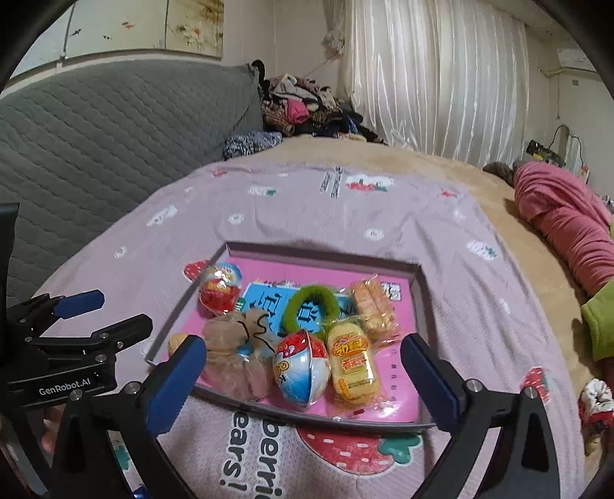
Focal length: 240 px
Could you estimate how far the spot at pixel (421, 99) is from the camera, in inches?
65 in
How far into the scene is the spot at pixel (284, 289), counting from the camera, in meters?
0.32 m
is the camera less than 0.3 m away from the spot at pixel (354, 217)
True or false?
false
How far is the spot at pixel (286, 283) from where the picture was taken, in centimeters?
33 cm
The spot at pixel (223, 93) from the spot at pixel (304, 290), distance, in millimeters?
1253 mm
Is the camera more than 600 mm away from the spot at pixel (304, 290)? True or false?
false
